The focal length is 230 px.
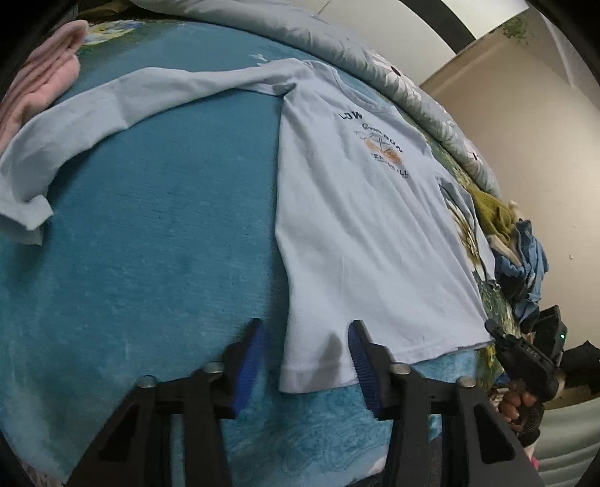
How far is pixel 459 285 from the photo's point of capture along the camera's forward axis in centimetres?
24.6

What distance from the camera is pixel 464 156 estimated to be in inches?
23.99

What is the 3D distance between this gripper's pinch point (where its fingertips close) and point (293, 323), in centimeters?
0.6

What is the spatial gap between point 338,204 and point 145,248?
14.8 cm

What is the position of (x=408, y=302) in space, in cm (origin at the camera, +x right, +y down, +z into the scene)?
(9.3, 3.6, 18.7)

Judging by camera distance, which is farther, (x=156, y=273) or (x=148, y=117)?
(x=148, y=117)

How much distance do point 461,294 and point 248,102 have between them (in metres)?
0.339

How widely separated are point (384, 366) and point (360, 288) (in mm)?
90

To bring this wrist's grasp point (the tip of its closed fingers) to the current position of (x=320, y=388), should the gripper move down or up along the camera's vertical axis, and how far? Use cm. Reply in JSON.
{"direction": "down", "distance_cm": 4.0}

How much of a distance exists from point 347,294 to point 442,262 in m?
0.165

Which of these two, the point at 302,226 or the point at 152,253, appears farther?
the point at 302,226

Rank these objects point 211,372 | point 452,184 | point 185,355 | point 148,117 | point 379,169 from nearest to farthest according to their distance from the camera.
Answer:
point 211,372 → point 185,355 → point 148,117 → point 379,169 → point 452,184

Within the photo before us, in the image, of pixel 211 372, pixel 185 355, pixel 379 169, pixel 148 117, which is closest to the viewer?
pixel 211 372

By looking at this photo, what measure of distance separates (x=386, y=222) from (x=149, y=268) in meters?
0.204

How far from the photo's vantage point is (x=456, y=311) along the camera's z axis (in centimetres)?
22.7

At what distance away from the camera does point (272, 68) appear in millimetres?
221

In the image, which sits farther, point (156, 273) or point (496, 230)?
point (496, 230)

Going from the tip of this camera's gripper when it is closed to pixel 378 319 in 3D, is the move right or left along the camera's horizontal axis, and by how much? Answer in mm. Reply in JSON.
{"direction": "right", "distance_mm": 57}

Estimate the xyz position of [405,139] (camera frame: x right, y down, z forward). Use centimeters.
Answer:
(19.9, -24.0, 37.0)

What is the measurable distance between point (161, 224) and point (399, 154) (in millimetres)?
341

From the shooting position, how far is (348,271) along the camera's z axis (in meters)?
0.164

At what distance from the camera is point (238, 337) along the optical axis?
0.115 metres

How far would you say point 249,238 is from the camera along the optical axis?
14.1cm

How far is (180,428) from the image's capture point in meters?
0.079

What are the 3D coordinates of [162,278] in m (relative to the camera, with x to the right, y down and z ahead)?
(-0.074, 0.008, 0.105)

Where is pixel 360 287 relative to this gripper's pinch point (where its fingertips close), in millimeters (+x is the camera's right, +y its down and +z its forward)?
(43, -17, 34)

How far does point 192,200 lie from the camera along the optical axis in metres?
0.130
